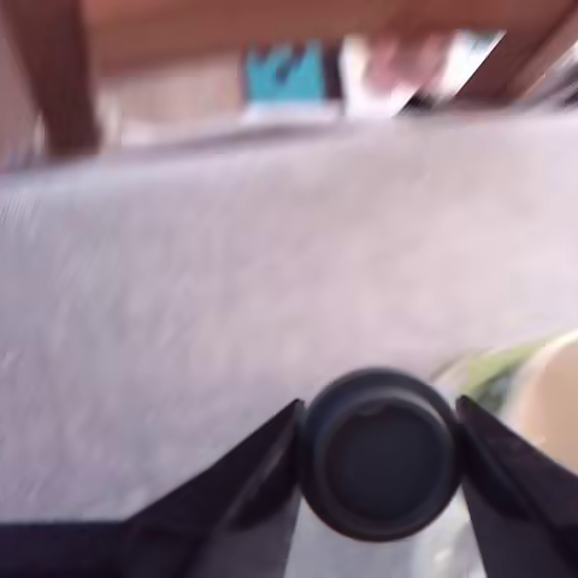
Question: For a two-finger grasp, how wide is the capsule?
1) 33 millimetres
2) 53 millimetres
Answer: 1

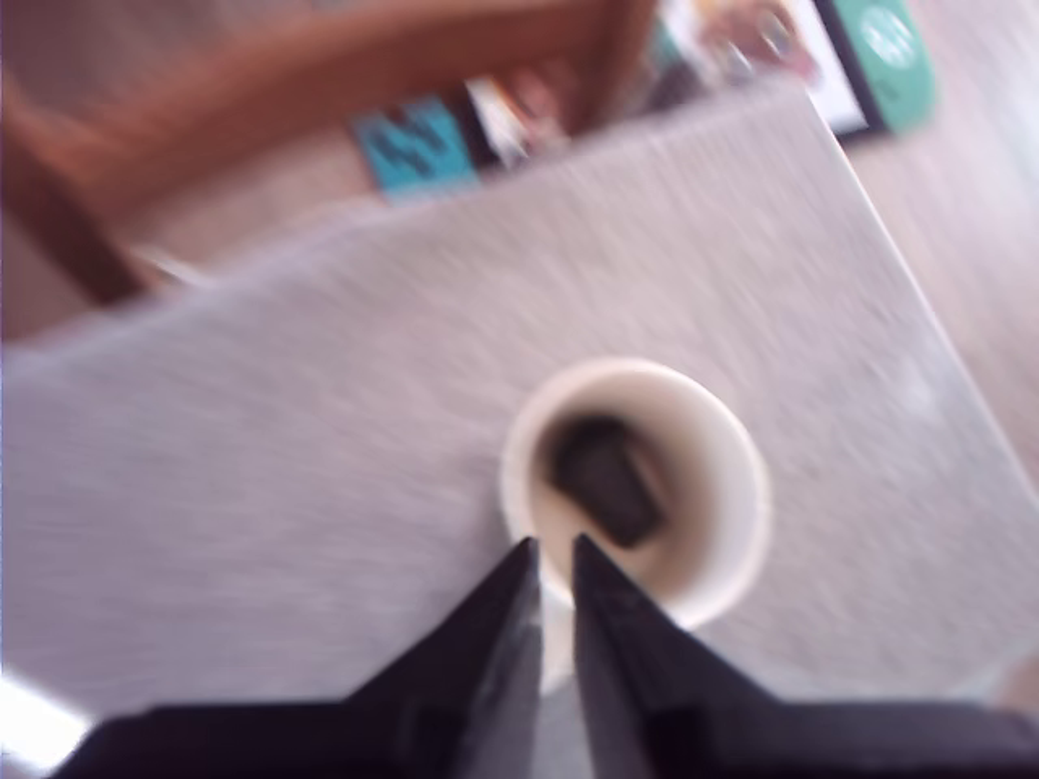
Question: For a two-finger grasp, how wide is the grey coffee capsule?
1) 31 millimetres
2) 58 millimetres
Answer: 1

